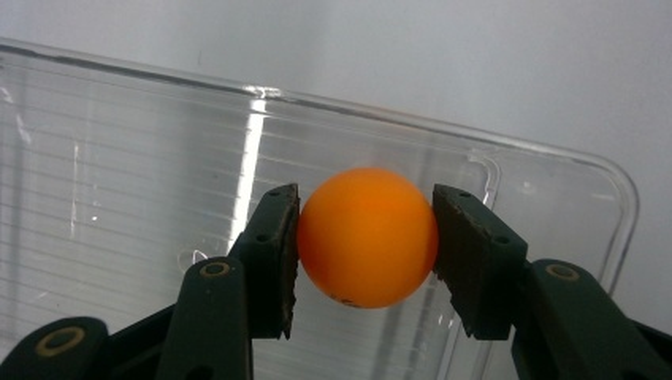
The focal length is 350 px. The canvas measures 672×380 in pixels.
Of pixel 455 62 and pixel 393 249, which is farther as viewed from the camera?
pixel 455 62

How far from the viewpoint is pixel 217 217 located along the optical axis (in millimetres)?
166

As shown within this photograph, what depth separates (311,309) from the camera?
16.8cm

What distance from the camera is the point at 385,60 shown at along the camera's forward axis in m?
0.15

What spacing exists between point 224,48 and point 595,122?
0.16 m

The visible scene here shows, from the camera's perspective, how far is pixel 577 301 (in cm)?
5.9

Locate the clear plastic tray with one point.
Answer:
(119, 197)

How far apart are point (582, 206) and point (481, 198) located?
1.63 inches

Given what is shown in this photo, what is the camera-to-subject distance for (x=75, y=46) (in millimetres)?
164

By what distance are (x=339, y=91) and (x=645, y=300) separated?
0.16 meters

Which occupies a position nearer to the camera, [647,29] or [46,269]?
[647,29]

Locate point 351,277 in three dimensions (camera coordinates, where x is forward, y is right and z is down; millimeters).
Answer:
(75, 3, 19)

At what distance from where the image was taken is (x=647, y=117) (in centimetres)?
13.5

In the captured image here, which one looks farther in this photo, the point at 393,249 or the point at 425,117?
the point at 425,117

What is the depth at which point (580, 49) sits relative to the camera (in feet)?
0.44

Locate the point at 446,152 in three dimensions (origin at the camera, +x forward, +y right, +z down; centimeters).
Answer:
(14.8, 4.7, -1.6)

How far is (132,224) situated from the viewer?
0.570 feet
